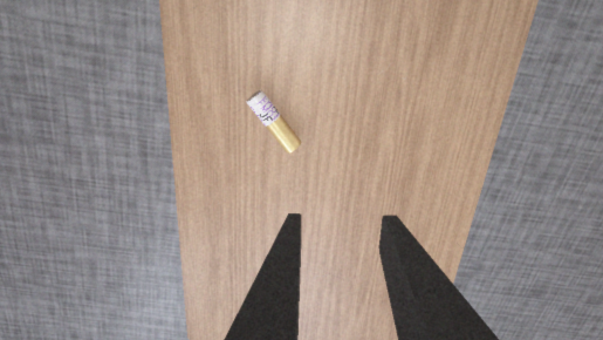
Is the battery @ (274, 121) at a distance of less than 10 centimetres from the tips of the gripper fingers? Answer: No
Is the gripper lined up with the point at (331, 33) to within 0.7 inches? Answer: No
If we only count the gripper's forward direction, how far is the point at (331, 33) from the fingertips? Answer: 16.4 centimetres
